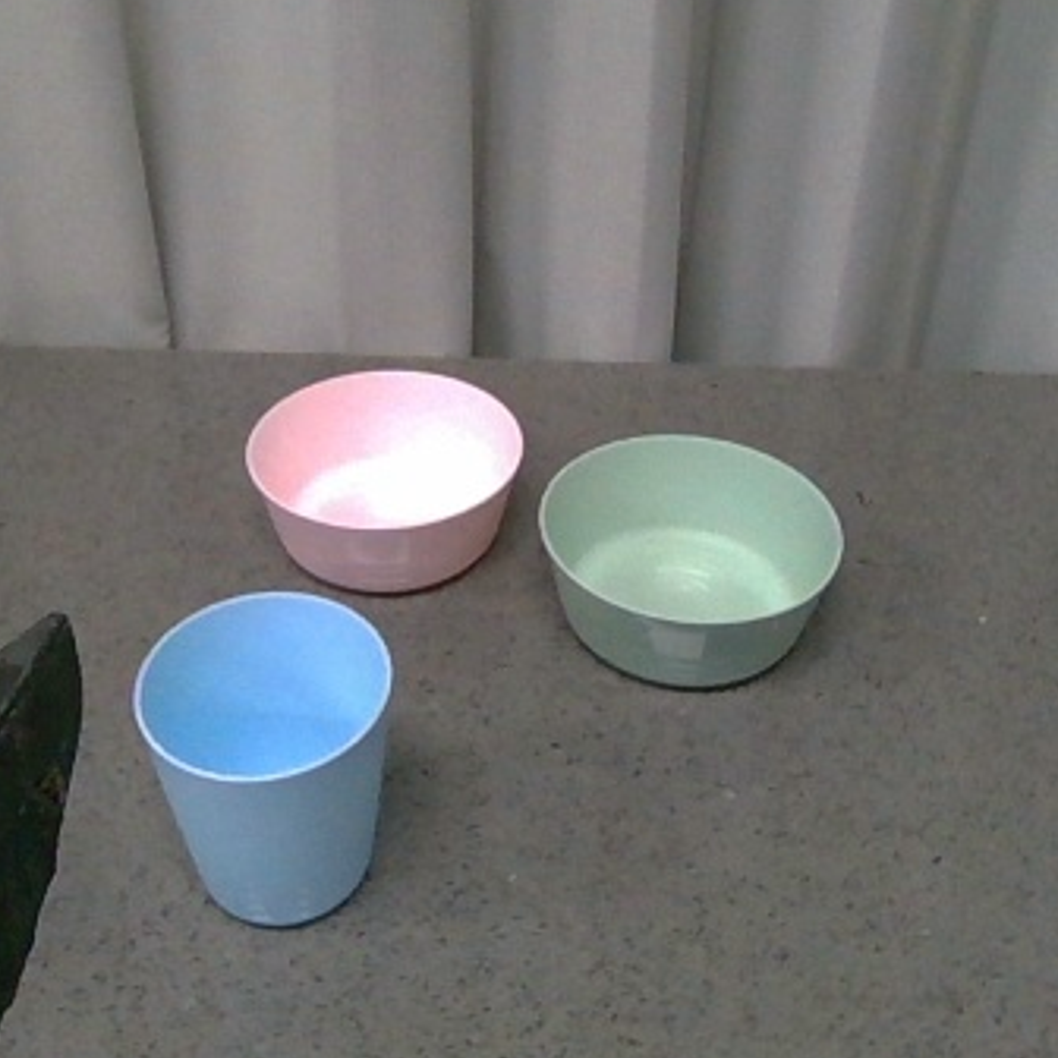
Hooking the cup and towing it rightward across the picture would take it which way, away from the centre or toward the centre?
toward the centre

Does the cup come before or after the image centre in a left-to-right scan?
before

